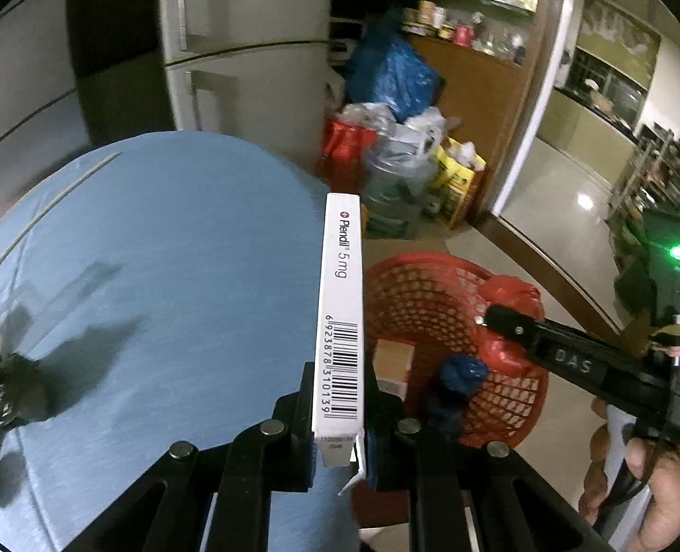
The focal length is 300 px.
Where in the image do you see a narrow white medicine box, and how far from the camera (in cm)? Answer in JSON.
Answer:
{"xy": [341, 311], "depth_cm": 9.8}

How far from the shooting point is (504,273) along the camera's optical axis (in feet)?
3.754

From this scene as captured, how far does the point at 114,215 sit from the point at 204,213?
0.145m

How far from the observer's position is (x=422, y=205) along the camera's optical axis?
1062 millimetres

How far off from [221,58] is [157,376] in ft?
2.727

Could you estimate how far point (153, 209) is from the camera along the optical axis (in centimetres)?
30.8

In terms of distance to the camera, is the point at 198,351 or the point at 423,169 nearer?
the point at 198,351

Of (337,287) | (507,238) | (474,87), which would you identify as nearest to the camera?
(337,287)

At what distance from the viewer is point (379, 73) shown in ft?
3.608

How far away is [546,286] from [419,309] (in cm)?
114.4

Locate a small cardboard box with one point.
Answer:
(392, 359)

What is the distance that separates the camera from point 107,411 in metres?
0.157

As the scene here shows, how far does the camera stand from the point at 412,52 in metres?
1.017

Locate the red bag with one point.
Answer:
(510, 297)

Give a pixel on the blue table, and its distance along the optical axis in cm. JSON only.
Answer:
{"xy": [182, 273], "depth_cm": 24.6}

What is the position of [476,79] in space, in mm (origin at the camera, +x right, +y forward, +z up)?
(556, 924, 813)

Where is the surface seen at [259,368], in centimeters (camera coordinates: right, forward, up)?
(-5.7, 19.6, -6.4)

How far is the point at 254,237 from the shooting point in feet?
0.915

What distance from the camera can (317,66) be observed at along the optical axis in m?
0.794

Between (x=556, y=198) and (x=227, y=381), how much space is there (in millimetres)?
2270

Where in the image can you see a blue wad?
(462, 374)
